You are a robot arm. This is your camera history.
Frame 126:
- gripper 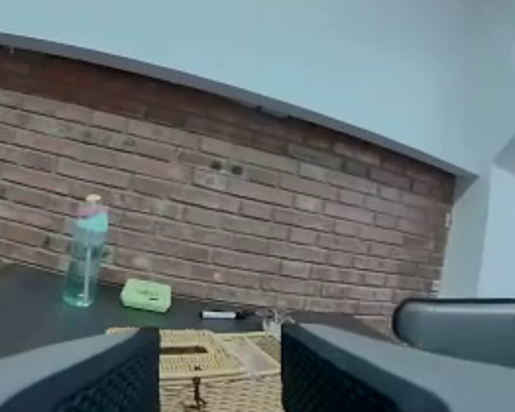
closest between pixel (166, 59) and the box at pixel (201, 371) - the box at pixel (201, 371)
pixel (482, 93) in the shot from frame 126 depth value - 119.5 cm
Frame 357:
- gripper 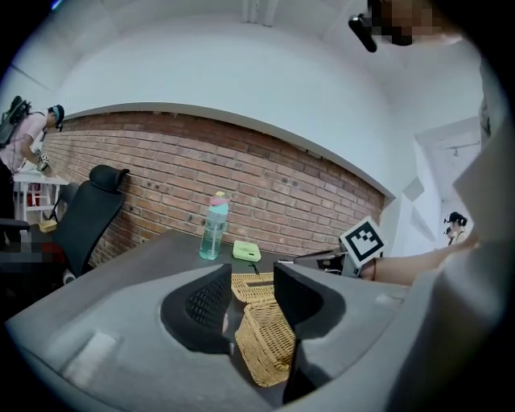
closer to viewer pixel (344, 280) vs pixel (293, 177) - pixel (344, 280)
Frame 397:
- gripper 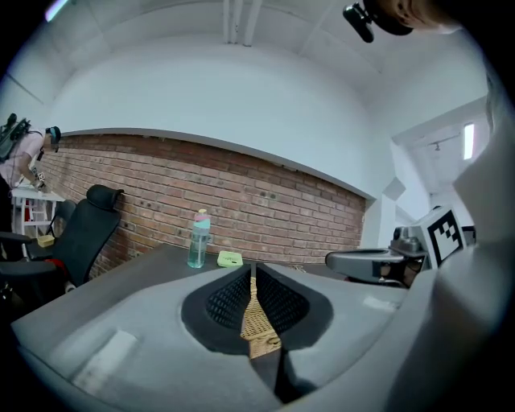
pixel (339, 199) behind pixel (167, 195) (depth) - 29.1 cm
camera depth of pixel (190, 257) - 49.7 cm
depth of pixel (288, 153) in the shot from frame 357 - 71.8 cm
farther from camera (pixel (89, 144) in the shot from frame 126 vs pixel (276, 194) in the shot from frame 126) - pixel (276, 194) in the shot from frame 126
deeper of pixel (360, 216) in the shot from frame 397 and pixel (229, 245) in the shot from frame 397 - pixel (360, 216) in the shot from frame 397
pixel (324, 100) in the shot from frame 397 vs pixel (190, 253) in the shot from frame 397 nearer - pixel (190, 253) in the shot from frame 397
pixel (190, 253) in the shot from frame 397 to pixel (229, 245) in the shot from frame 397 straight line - 28.6 cm
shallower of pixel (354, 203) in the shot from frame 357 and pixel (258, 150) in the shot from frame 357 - pixel (258, 150) in the shot from frame 357
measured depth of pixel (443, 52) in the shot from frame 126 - 114.6 cm
